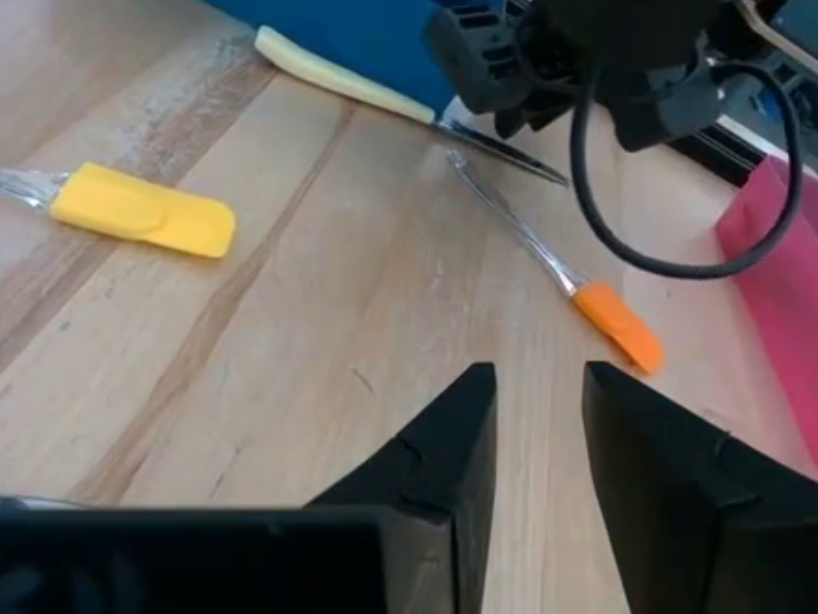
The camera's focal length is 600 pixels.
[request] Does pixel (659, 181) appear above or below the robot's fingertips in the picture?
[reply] Above.
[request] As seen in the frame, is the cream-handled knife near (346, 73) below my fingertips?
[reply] No.
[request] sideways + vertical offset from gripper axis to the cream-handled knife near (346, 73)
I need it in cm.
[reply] 8.8 cm to the left; 4.7 cm up.
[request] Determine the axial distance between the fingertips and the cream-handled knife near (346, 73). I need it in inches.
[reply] ~10.7 in.
